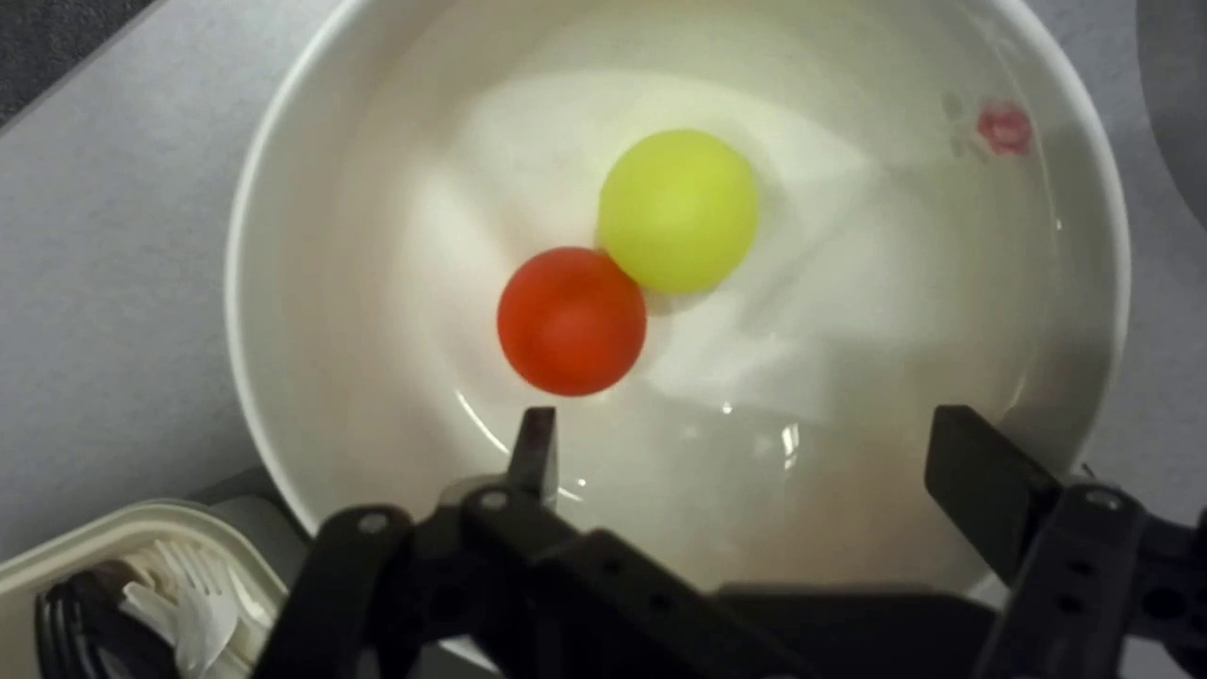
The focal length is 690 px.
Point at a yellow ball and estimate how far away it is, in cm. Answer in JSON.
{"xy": [679, 212], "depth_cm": 16.9}
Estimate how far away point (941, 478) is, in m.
0.153
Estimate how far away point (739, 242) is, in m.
0.176
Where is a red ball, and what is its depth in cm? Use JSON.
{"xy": [572, 322], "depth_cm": 17.3}
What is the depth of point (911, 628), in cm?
8.9
